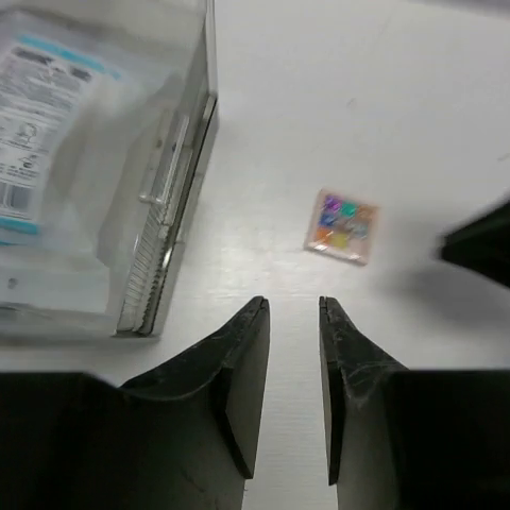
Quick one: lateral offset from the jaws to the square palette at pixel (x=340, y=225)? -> Right by 39 millimeters
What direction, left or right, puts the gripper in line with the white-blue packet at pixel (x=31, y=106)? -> Left
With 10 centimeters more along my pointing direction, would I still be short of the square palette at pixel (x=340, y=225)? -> Yes
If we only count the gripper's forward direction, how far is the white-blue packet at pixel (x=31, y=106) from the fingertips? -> About 138 millimeters
